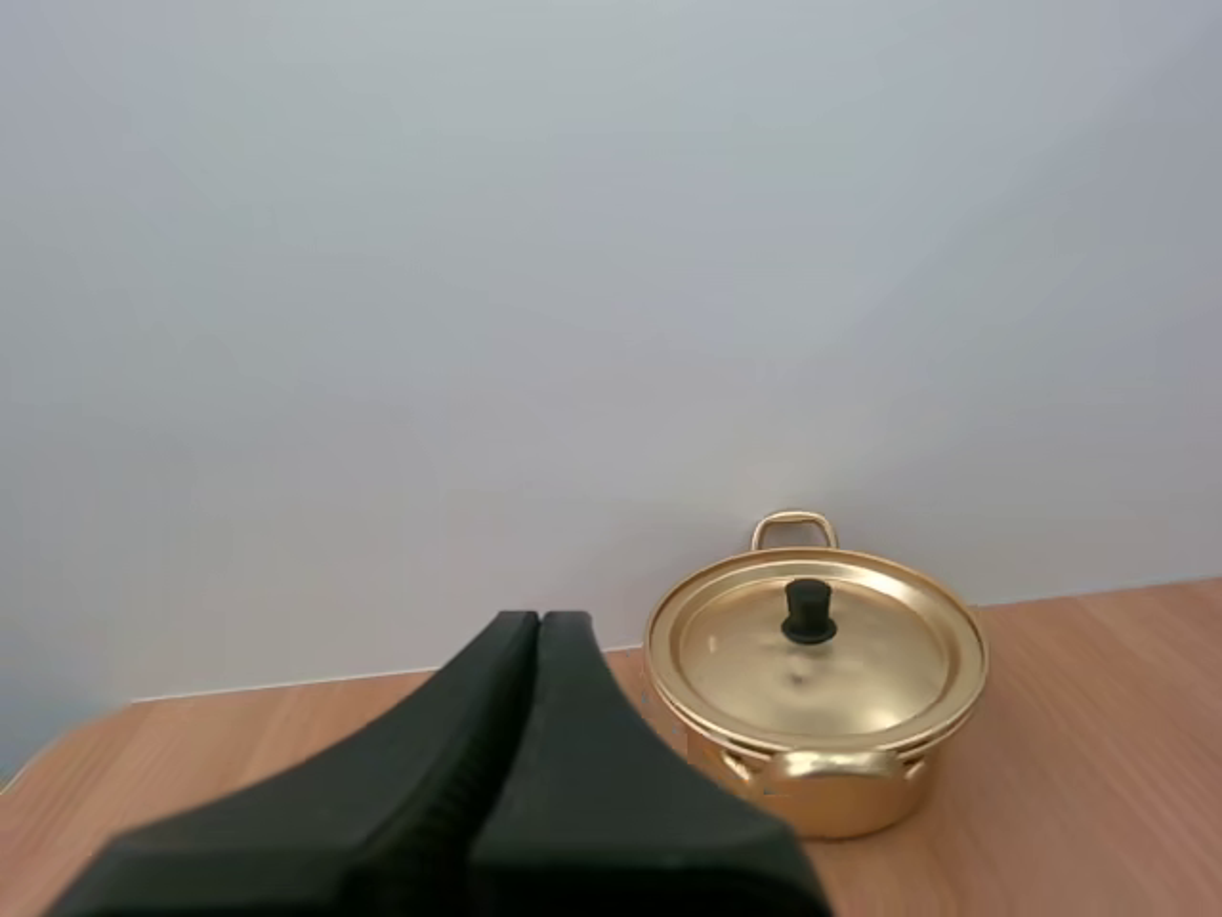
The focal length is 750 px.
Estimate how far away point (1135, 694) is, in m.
0.421
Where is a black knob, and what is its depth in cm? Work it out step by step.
Location: (808, 625)
Edges: (808, 579), (808, 642)
Apparent size = 642 − 579 = 63 px
Real size ≈ 3.1 cm
Distance from the camera = focal length × real size / apparent size = 750 × 3.1 / 63 = 36.9 cm
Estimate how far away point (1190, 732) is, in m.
0.392
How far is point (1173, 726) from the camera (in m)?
0.396
